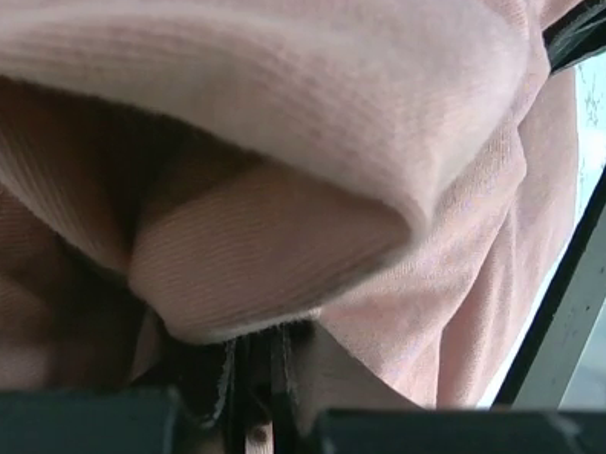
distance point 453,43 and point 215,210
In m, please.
The straight-line distance between point 453,43 and point 215,210 is 0.040 m.
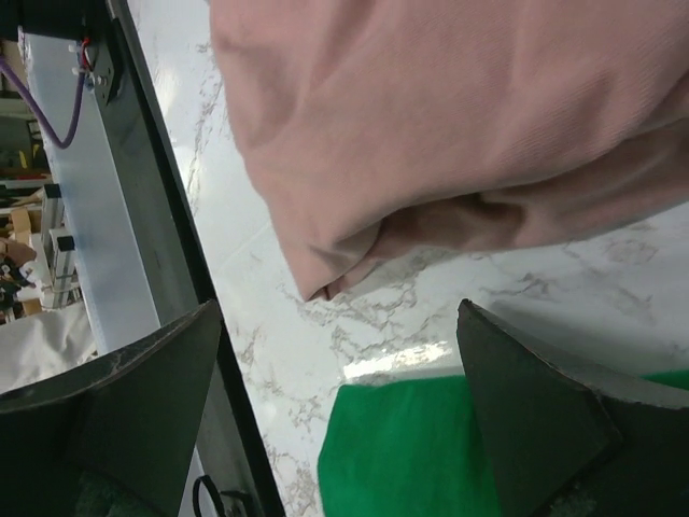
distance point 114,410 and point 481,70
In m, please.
The straight-line distance between point 114,410 and point 481,70 is 0.111 m.
